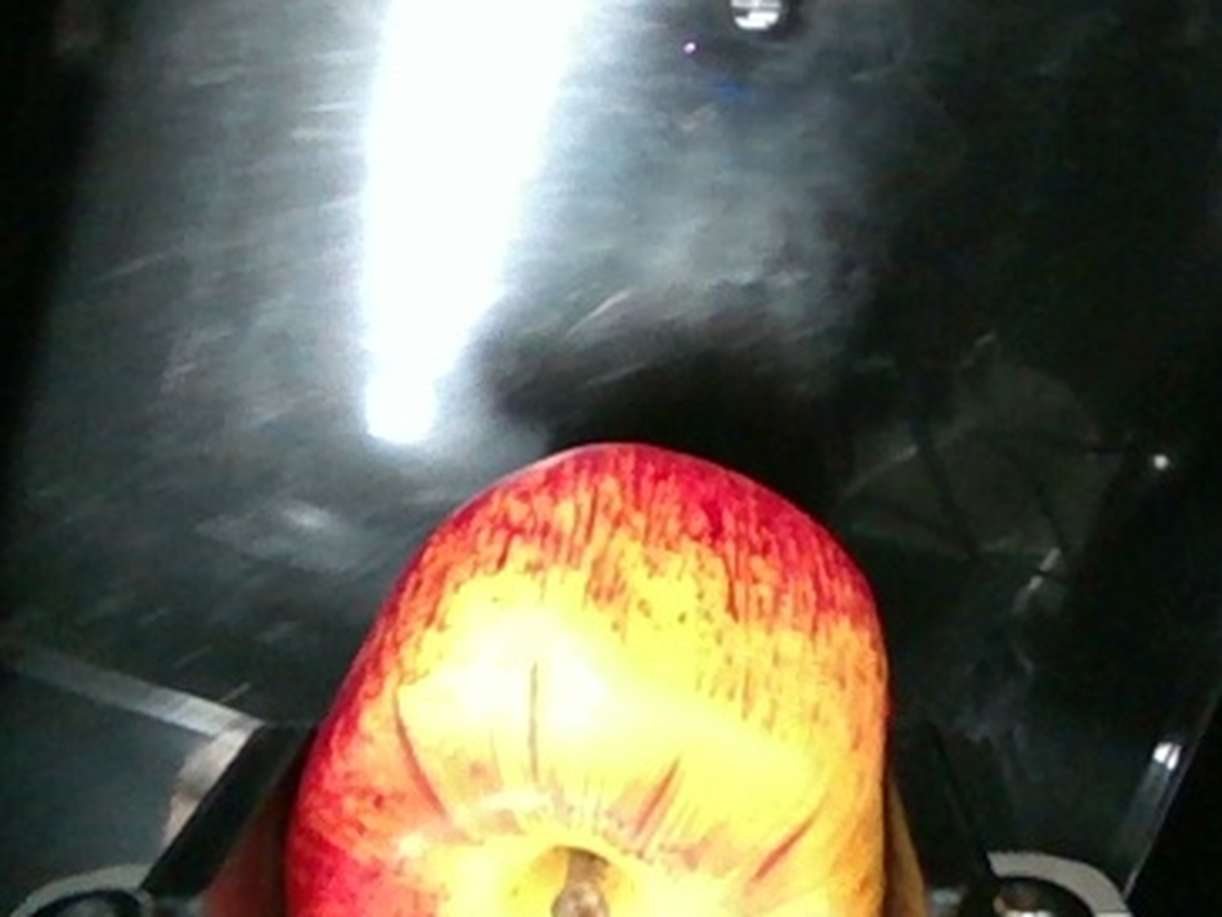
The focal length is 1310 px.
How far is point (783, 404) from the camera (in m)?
0.215
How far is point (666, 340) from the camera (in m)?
0.214
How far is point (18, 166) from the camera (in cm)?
21.1
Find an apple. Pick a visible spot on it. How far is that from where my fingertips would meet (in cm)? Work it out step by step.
Where the fingertips would meet: pixel (596, 778), depth: about 16.4 cm
Apple: pixel (589, 827), depth: about 12.2 cm
Forward = object depth - fingertip depth = 12.2 - 16.4 = -4.2 cm
Right of the fingertips: about 0.2 cm
Down from the fingertips: about -1.1 cm
Straight-line distance = sqrt(forward^2 + right^2 + down^2) = sqrt((-4.2)^2 + 0.2^2 + (-1.1)^2) = 4.3 cm
